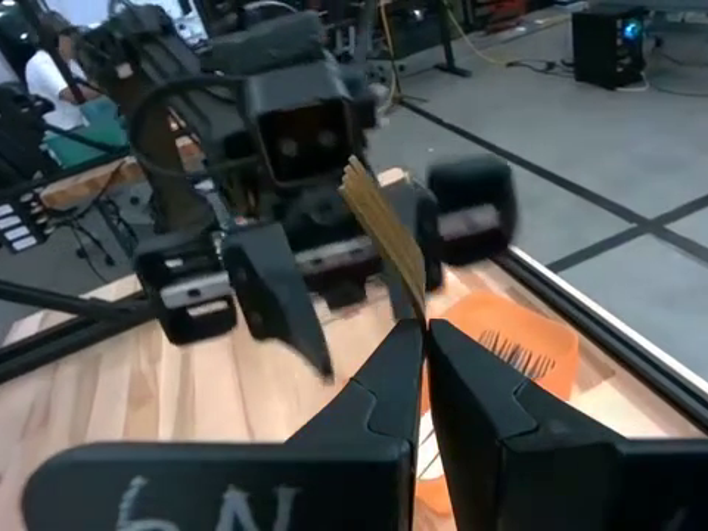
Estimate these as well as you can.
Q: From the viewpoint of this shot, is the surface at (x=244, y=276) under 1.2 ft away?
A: yes
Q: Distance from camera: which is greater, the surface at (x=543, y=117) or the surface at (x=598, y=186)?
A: the surface at (x=543, y=117)
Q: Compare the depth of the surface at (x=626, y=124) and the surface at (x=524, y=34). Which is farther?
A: the surface at (x=524, y=34)
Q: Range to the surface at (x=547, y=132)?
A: ~10.7 ft
